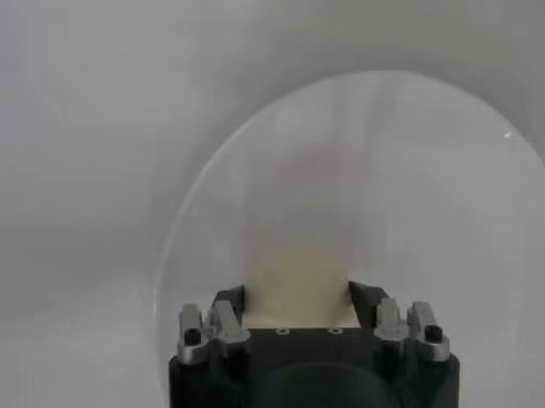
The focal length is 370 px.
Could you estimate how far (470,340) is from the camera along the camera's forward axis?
276 millimetres

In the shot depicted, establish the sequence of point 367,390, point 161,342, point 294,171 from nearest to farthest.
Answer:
point 367,390 → point 161,342 → point 294,171

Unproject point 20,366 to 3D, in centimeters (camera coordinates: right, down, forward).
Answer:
(-15.1, 9.7, 21.9)

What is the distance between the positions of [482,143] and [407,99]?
0.07 meters

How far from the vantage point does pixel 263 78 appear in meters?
0.25

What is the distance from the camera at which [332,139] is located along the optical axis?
24.2 centimetres

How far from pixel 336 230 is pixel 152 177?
127 mm

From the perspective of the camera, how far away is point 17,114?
21.8cm

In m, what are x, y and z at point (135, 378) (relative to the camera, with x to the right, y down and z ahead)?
(-0.087, 0.111, 0.232)

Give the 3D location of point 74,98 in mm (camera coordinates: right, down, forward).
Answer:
(-119, -64, 224)

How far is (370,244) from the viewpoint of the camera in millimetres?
259

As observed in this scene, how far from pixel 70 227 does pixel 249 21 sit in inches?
6.85

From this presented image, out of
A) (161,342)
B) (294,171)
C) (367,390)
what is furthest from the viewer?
(294,171)

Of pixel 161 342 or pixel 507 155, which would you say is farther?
pixel 507 155

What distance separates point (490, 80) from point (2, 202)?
34.9 cm

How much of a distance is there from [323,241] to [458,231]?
109 millimetres

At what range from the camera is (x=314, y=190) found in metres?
0.25

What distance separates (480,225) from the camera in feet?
0.90

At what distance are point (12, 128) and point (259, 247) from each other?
6.40 inches

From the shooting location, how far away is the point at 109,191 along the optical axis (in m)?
0.23

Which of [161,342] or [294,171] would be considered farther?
[294,171]

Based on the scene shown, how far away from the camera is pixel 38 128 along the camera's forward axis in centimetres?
22.0
